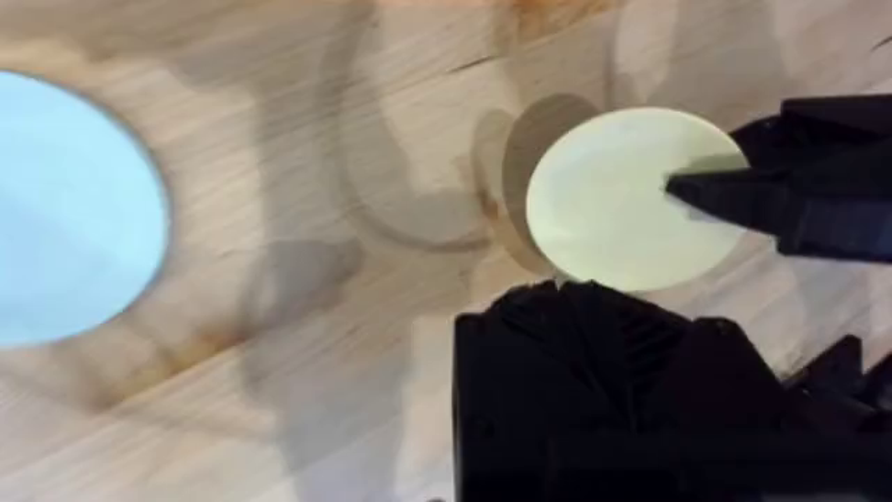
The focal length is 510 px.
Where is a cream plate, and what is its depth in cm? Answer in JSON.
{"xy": [629, 195], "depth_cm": 26.4}
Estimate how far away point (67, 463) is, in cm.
25.2
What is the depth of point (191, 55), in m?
0.226
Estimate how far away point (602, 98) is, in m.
0.326
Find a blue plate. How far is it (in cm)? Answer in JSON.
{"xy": [63, 209], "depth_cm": 21.9}
